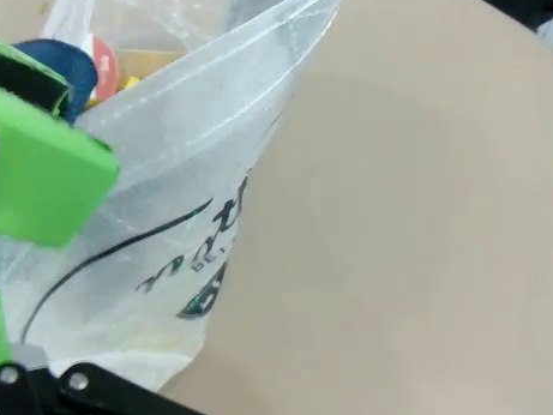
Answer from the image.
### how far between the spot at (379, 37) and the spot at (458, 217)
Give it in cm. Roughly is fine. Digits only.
19

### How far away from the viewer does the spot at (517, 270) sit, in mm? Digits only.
349

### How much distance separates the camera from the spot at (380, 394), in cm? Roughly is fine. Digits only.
38

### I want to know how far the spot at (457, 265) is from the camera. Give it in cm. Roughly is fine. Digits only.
37

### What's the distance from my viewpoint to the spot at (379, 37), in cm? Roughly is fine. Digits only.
39

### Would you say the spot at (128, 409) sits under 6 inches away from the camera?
Yes.

